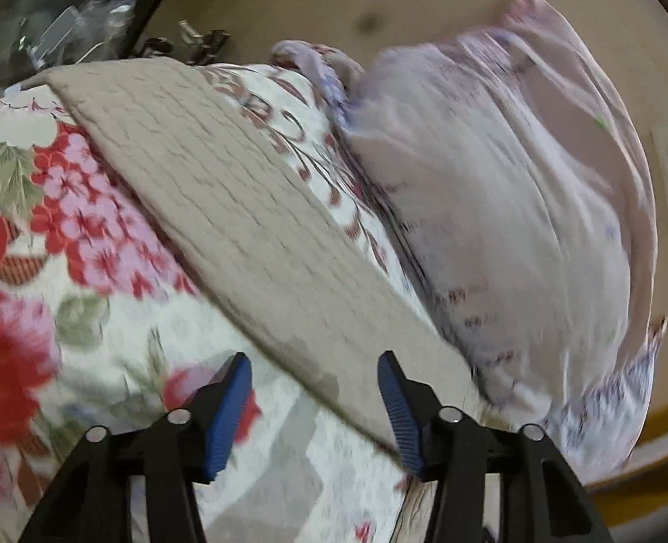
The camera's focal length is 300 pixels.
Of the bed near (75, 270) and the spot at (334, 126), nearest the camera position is the bed near (75, 270).
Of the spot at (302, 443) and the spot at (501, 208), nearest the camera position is the spot at (302, 443).
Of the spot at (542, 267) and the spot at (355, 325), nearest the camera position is the spot at (355, 325).
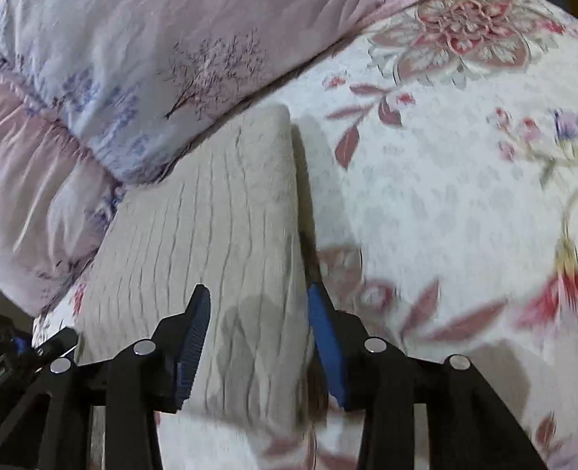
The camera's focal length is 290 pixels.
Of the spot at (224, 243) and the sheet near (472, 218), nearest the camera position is the sheet near (472, 218).
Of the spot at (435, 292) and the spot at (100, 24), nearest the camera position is the spot at (435, 292).
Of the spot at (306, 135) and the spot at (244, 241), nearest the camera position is the spot at (244, 241).
